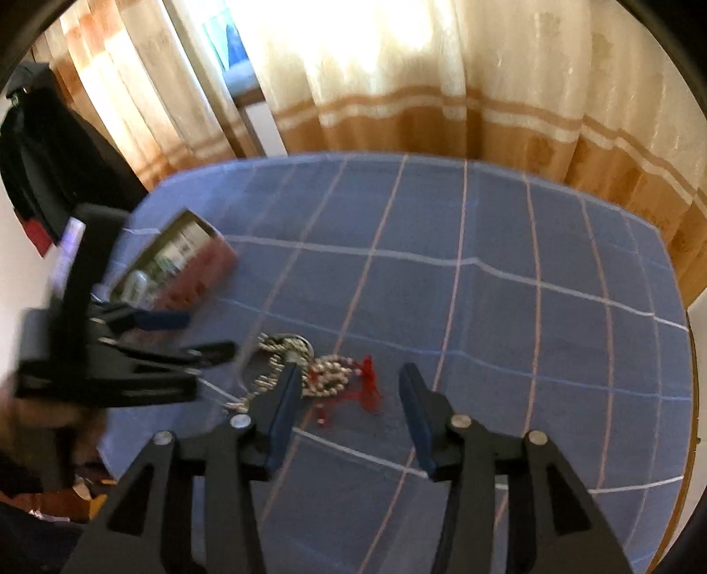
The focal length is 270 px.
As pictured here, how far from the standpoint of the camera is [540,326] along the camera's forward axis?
19.3 cm

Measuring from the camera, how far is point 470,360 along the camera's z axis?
0.639ft

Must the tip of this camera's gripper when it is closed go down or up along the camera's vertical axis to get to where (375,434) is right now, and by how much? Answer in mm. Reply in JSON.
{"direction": "down", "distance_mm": 63}

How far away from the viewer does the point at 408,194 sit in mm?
310

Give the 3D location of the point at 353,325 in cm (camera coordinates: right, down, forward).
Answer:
(0.7, 2.1, 23.9)

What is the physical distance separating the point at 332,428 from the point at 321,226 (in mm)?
225

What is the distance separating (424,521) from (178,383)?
0.613 feet

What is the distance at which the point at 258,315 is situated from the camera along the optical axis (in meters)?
0.270

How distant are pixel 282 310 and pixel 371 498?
0.190 m

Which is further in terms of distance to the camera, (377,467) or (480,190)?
(480,190)

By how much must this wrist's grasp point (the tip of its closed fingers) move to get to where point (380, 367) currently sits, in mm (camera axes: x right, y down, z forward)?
(27, 17, 83)

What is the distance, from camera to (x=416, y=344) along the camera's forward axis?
0.214m

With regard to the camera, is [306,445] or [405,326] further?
[405,326]

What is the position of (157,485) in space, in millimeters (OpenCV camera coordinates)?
(-48, 47, 44)

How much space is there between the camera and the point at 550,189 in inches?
10.52

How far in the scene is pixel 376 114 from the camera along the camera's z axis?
0.565 m

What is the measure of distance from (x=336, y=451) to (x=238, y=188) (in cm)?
43.1

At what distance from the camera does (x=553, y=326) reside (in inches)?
7.46

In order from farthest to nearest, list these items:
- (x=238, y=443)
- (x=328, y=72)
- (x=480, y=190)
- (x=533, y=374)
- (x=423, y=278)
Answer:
(x=328, y=72)
(x=480, y=190)
(x=423, y=278)
(x=533, y=374)
(x=238, y=443)

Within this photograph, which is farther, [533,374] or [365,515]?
[533,374]

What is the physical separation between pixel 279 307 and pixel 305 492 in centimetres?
17.8

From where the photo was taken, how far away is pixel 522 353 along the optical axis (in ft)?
0.613

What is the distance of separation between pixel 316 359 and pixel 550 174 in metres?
0.693

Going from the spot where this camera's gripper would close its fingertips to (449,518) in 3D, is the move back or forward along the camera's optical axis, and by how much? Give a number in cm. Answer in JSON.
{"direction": "back", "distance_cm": 8.5}

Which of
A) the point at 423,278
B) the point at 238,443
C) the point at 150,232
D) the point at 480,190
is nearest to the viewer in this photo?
the point at 238,443

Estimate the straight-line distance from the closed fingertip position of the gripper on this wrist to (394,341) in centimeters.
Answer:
10.0

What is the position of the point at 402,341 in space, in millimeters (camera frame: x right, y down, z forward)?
(47, 33, 219)
